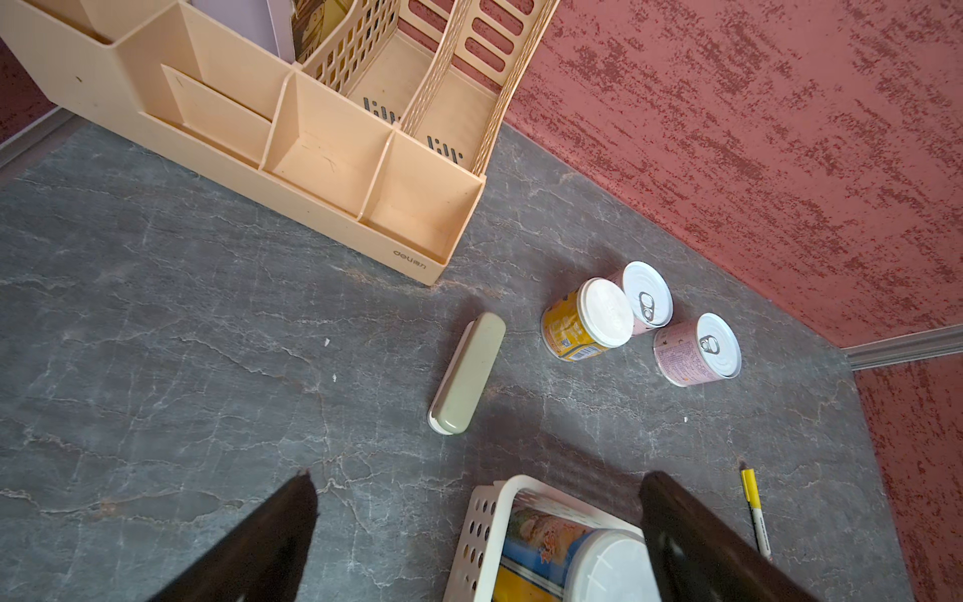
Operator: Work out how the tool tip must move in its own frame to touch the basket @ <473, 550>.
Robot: left: 3 mm, then down: 170 mm, then forward: 76 mm
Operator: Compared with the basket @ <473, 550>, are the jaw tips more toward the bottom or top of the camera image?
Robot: top
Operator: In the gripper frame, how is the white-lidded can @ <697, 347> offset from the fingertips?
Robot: right: 256 mm, then down: 137 mm, then forward: 264 mm
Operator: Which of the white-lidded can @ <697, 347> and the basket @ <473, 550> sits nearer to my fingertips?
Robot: basket
